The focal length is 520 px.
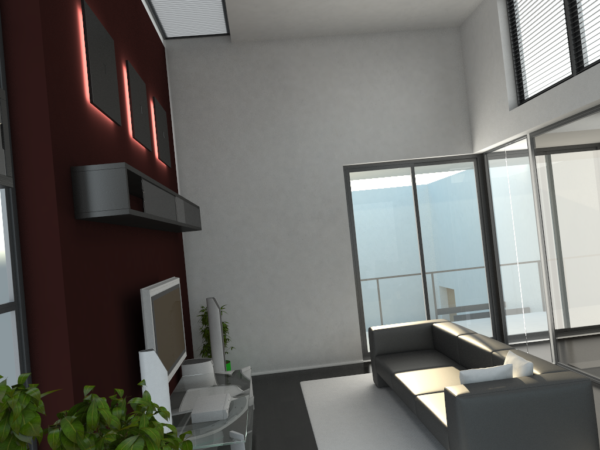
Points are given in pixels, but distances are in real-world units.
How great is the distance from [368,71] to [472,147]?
180cm

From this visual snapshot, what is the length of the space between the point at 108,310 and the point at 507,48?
5347 millimetres

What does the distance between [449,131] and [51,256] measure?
5864 millimetres

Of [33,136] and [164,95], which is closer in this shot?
[33,136]

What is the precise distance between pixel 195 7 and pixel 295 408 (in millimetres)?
4730

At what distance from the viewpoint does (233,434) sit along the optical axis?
358 cm

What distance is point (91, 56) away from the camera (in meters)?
3.39

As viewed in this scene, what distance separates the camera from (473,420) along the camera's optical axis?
3252mm

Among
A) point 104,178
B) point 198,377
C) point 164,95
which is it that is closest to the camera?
point 104,178

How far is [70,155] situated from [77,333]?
1.01 m

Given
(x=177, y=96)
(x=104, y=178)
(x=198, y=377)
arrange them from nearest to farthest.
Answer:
(x=104, y=178) → (x=198, y=377) → (x=177, y=96)

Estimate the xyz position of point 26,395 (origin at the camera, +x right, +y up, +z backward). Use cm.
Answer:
(-59, -37, -113)

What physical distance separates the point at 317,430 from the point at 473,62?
202 inches

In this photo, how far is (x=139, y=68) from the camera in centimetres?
520

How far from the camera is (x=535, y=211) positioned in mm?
6063

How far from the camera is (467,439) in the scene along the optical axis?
3249 millimetres

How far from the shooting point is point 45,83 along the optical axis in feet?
8.95

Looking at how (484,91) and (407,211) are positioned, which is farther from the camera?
(407,211)

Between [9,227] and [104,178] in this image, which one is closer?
[9,227]

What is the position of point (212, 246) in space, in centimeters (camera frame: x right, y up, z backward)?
(-117, -29, -696)

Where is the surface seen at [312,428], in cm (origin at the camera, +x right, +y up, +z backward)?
(12, -186, -477)

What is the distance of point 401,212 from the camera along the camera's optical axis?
7.28 meters

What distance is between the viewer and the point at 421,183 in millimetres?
7338
